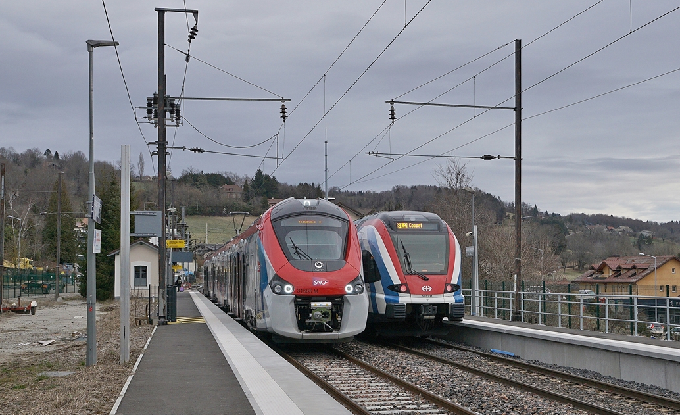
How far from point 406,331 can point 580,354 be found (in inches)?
203

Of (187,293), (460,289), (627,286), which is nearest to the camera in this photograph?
(460,289)

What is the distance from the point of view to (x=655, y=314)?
16.9m

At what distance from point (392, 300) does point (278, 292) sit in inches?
146

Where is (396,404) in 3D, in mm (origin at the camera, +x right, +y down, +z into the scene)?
(840, 2936, 10272)

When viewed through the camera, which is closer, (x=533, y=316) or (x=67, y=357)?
(x=67, y=357)

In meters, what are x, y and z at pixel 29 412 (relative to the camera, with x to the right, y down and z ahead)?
(-4.06, 2.68, 9.00)

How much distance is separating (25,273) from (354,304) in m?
59.0

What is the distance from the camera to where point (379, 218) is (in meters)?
19.6

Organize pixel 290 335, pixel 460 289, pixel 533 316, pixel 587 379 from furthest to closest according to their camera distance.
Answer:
pixel 533 316 > pixel 460 289 > pixel 290 335 > pixel 587 379

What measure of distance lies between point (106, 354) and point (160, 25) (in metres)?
12.3

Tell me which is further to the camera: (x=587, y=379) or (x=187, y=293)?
(x=187, y=293)

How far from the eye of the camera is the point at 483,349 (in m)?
19.3

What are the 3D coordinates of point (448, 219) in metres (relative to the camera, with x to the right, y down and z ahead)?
(8.13, 0.89, 51.84)

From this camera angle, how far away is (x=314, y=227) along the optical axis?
54.7 ft

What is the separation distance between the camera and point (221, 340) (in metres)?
18.0

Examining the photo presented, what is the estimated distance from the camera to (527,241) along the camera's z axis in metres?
60.9

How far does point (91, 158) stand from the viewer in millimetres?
15086

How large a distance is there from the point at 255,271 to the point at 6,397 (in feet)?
23.1

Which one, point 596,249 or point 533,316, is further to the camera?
point 596,249

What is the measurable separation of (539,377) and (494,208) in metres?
44.8

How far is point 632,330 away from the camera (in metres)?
19.8

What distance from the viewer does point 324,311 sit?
15.7 metres
